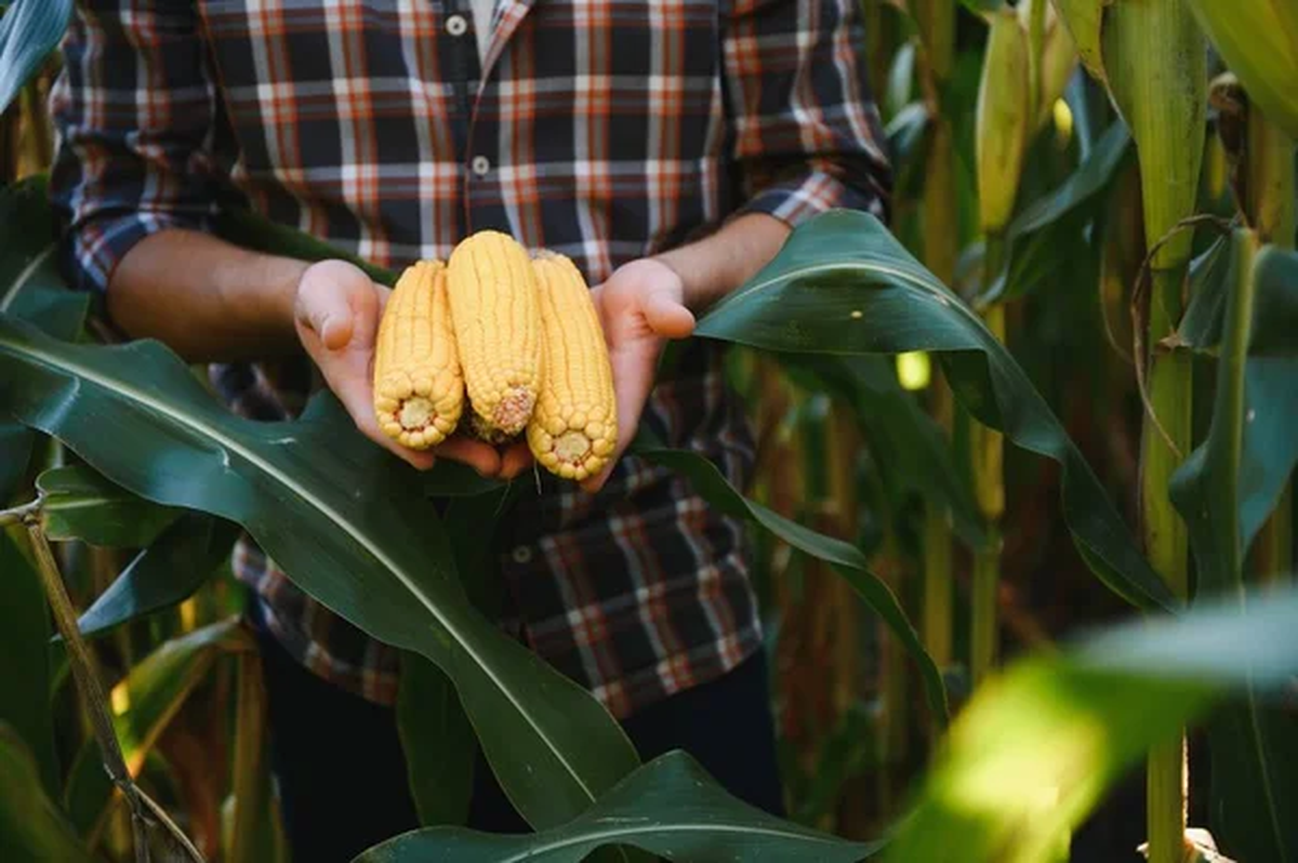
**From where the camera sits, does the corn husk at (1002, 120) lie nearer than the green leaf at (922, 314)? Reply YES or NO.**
NO

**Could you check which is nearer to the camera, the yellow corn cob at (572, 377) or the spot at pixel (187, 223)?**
the yellow corn cob at (572, 377)

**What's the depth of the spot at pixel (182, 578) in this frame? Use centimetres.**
approx. 168.9 centimetres

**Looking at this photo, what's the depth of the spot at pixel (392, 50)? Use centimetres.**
approx. 181.0 centimetres

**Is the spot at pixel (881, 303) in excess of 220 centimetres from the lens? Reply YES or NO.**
NO

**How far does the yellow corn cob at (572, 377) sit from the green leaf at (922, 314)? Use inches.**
approx. 10.3 inches

